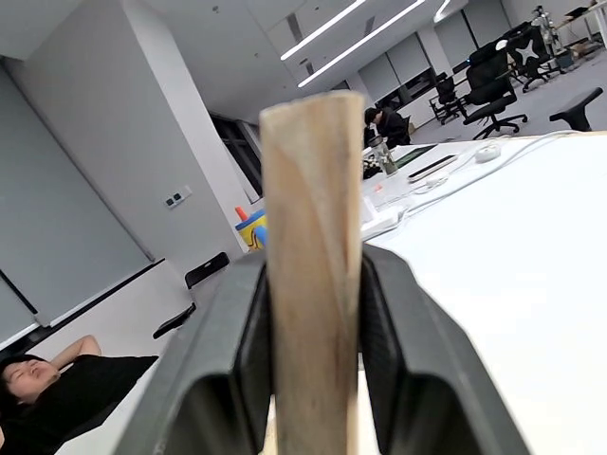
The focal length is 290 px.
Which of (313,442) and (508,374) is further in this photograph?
(508,374)

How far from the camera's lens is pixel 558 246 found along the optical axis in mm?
320

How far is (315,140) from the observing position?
6.5 centimetres

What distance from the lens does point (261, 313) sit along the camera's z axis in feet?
0.215

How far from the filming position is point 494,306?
0.298 m

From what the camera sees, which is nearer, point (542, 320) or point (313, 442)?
point (313, 442)

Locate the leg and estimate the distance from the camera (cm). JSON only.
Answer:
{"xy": [311, 160], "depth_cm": 6.5}

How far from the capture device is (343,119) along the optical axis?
6.4 centimetres

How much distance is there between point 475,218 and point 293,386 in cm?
51.7

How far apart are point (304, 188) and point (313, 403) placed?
54 mm

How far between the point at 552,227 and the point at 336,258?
1.354 feet

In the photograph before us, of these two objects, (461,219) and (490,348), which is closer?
(490,348)

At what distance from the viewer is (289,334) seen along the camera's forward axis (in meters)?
0.070

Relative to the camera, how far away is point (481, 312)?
0.301 meters

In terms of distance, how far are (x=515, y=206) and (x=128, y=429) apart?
54.8 centimetres

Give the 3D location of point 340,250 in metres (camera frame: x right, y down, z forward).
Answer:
(0.008, 0.002, 0.067)

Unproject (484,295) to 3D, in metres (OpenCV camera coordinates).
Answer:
(0.195, 0.060, 0.320)

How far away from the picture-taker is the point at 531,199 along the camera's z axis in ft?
1.455
